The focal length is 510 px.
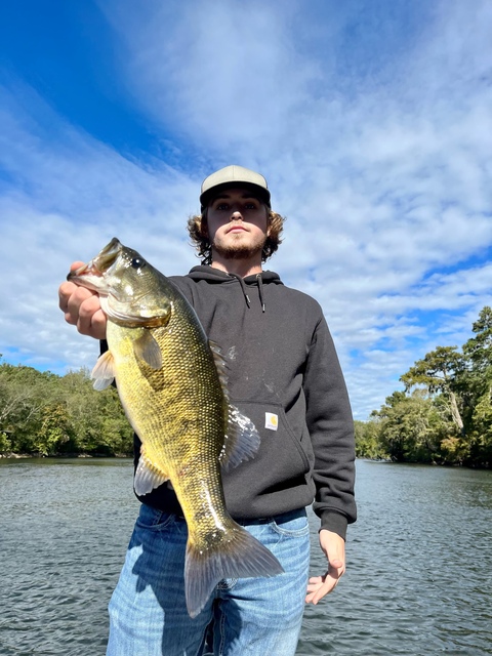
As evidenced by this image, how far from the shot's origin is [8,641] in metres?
8.84

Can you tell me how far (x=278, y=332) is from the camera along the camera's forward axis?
3.08 meters

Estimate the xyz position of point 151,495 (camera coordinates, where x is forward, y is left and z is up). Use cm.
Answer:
(258, 48, -85)

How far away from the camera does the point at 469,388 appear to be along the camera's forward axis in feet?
202

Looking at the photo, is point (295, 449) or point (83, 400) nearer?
point (295, 449)

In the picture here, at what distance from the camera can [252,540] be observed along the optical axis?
7.61 feet

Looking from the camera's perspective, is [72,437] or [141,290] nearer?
[141,290]

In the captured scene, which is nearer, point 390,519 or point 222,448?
point 222,448

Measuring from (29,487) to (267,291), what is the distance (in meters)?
29.0

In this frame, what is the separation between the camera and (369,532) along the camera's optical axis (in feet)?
61.0

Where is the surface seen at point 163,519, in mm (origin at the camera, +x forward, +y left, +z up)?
(2574, 420, -973)

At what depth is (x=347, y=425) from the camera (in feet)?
10.5

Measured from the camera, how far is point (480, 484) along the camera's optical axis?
1441 inches

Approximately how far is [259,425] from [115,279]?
1085 mm

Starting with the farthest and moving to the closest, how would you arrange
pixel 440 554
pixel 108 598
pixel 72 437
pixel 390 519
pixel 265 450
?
pixel 72 437 → pixel 390 519 → pixel 440 554 → pixel 108 598 → pixel 265 450

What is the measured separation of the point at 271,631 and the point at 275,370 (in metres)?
1.35

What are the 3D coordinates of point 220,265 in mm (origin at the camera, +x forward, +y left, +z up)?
(3551, 176, 435)

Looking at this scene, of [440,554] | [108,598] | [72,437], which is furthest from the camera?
[72,437]

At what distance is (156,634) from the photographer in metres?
2.45

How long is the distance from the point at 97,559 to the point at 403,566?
8.52 m

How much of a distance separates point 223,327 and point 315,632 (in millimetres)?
9032

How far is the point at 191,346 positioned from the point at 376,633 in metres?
9.78

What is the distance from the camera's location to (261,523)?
105 inches
